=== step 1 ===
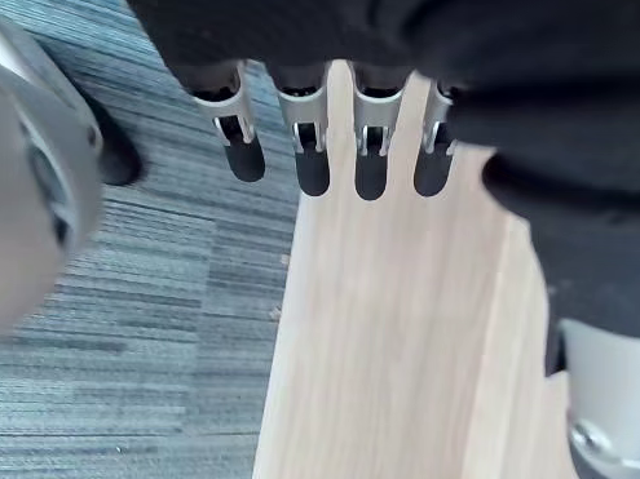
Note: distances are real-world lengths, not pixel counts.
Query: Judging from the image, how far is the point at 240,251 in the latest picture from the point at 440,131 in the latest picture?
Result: That's roughly 19.8 inches.
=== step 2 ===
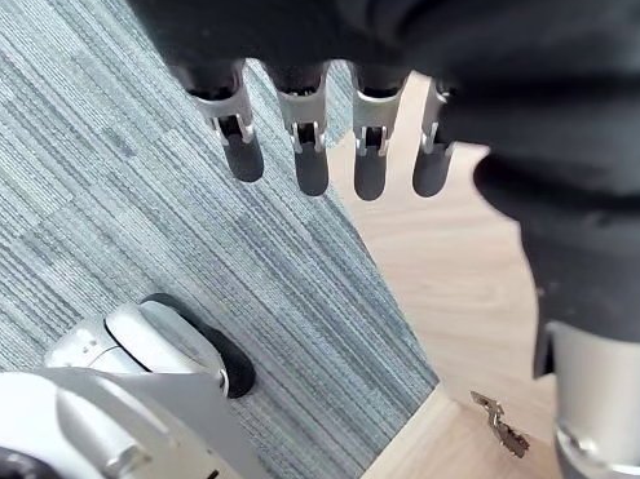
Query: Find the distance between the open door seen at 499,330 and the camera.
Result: Estimated at 15.5 inches.
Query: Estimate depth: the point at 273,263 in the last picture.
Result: It's 24.1 inches away.
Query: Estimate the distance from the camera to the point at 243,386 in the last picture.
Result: The depth is 22.7 inches.
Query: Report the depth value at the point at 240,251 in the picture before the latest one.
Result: Its depth is about 23.5 inches.
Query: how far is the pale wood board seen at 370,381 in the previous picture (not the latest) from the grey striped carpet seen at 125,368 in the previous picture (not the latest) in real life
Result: That's roughly 13.7 inches.
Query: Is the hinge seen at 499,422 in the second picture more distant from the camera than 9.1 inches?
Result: Yes.
